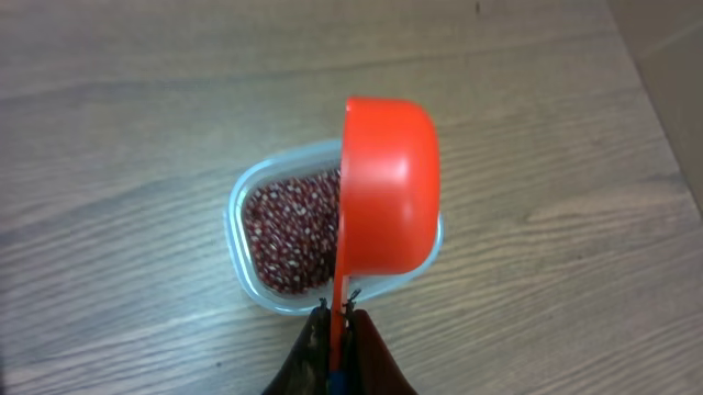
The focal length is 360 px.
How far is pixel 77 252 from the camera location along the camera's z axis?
284mm

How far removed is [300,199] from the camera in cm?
29.6

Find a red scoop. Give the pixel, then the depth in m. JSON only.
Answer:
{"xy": [387, 188], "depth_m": 0.097}

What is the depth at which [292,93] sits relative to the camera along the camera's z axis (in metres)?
0.356

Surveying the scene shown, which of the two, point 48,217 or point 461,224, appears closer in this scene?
point 48,217

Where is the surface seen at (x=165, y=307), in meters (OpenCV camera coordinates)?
(-0.150, 0.092, 0.290)

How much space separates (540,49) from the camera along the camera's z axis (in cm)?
44.7

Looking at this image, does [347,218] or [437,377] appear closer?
[347,218]

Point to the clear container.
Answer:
[237,237]

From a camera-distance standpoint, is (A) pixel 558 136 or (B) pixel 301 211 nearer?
(B) pixel 301 211

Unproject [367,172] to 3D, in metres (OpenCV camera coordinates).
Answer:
(0.005, -0.006, 0.097)

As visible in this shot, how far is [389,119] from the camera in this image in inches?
4.15

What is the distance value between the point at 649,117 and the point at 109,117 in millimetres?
627

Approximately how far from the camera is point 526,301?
0.366m

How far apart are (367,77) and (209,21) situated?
168mm

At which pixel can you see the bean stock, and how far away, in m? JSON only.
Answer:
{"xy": [288, 229], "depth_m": 0.285}

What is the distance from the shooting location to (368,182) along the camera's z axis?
96 millimetres

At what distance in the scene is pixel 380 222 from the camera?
99 millimetres

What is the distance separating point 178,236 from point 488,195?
30.8cm

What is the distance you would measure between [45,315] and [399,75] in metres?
0.383
